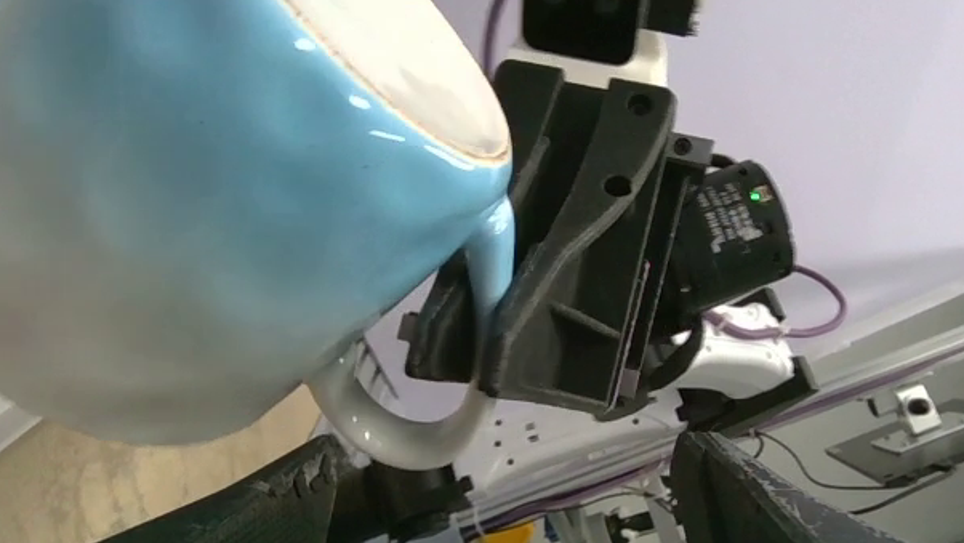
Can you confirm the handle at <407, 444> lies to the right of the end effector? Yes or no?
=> no
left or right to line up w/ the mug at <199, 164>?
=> left
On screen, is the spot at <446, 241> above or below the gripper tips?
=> above
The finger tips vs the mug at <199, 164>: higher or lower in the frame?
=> lower
